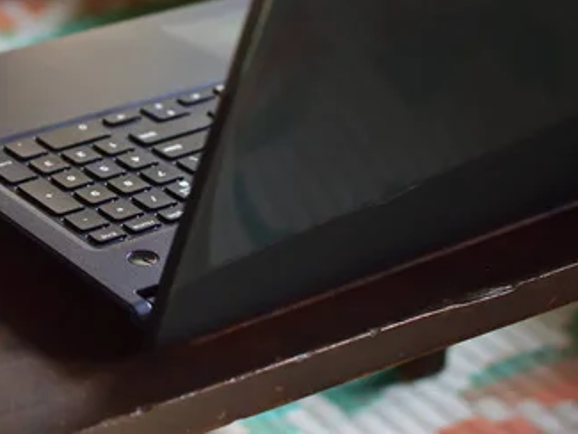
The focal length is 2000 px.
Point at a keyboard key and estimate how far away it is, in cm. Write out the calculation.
Location: (169, 130)
Edges: (132, 137), (208, 120)
Size in pixels = √((208 - 132)² + (137 - 120)²) = 78 px
Physical size ≈ 3.4 cm
Depth = focal length · physical size / size in pixels = 2000 · 3.4 / 78 = 87.2 cm
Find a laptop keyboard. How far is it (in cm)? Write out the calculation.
Location: (111, 168)
Edges: (9, 189), (201, 146)
Size in pixels = √((201 - 9)² + (189 - 146)²) = 197 px
Physical size ≈ 8.3 cm
Depth = focal length · physical size / size in pixels = 2000 · 8.3 / 197 = 84.3 cm
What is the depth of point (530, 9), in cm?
72.6
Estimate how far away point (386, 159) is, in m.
0.732
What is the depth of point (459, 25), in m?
0.707
